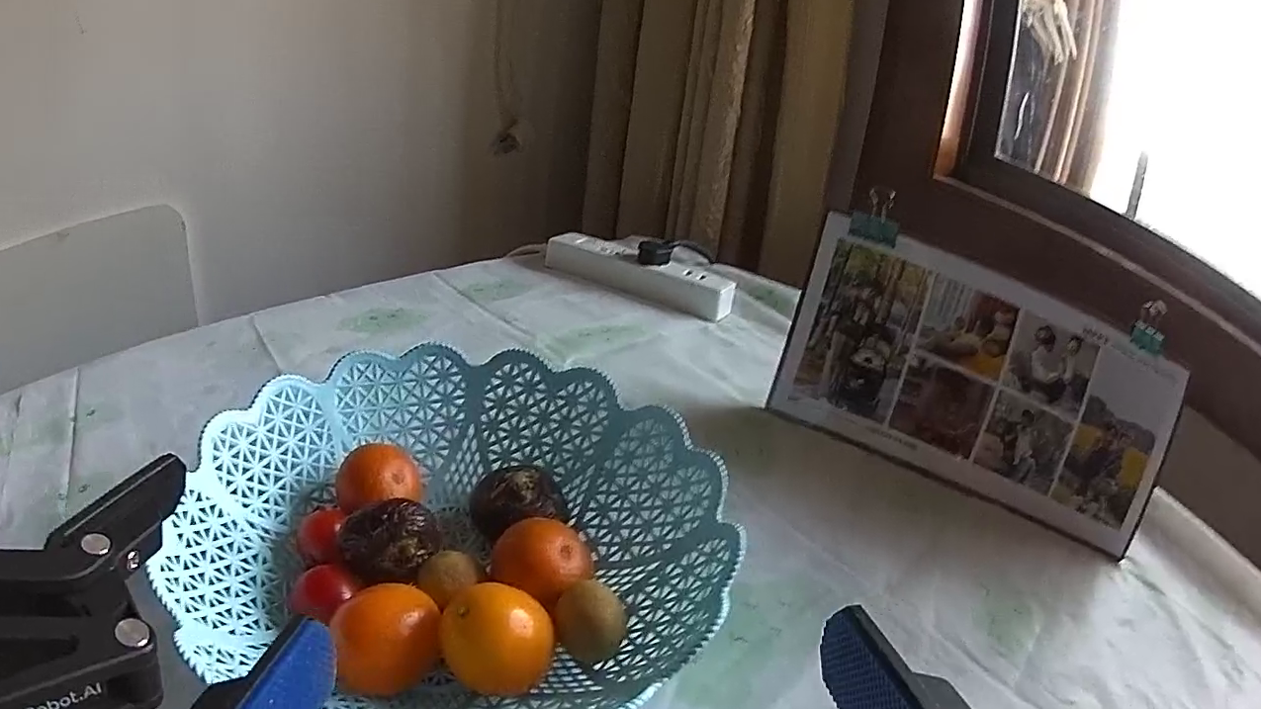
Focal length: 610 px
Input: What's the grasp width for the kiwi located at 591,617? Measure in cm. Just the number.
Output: 2.7
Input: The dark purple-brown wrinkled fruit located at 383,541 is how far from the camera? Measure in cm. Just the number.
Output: 20.8
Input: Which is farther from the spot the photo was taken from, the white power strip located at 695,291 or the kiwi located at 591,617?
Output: white power strip
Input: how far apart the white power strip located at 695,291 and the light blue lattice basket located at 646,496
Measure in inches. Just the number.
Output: 12.2
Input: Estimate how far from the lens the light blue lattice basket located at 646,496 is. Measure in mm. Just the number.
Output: 259
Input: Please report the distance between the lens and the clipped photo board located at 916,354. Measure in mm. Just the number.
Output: 344
